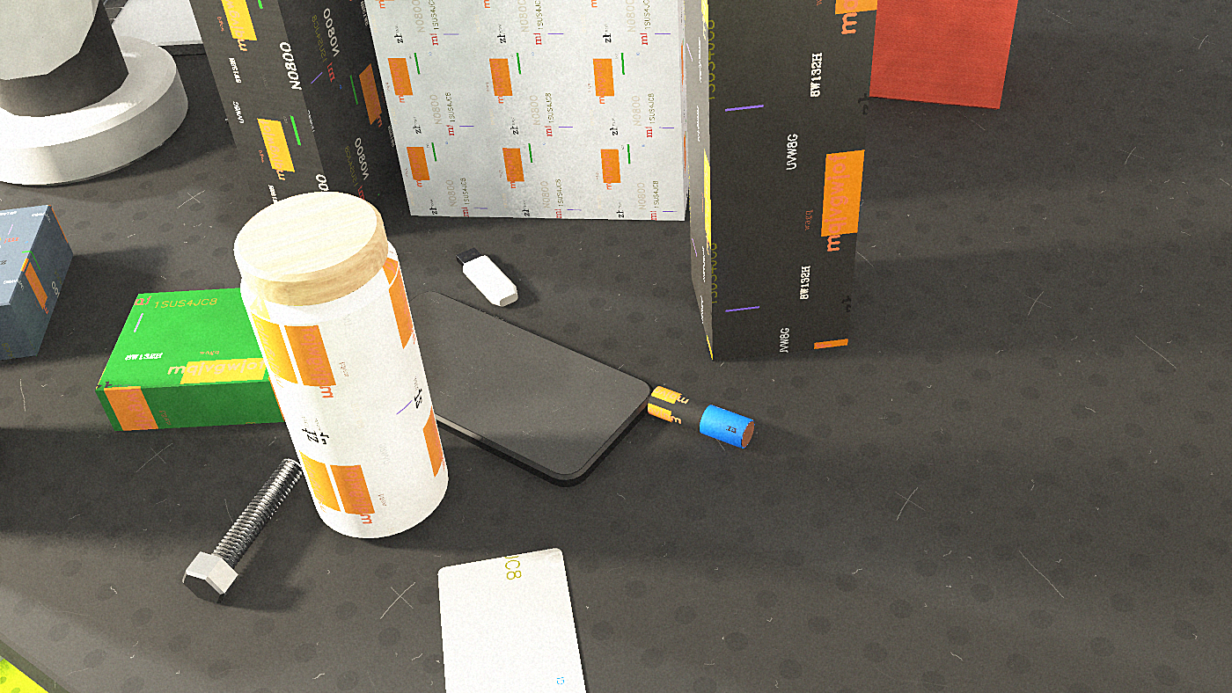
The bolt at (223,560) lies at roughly 20 inches from the camera.
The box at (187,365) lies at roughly 23 inches from the camera.
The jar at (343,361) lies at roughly 18 inches from the camera.
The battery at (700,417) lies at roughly 22 inches from the camera.
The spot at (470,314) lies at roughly 25 inches from the camera.
